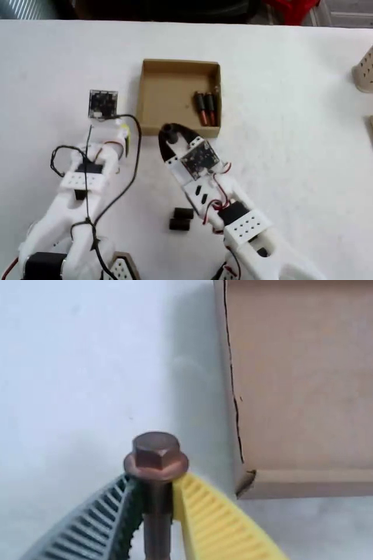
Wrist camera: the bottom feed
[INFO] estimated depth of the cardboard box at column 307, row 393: 8.1 inches
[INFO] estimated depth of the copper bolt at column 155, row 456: 4.4 inches
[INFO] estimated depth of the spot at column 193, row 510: 4.2 inches
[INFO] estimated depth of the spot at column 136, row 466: 4.6 inches
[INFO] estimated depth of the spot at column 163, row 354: 8.7 inches
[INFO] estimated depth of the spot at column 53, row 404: 8.1 inches
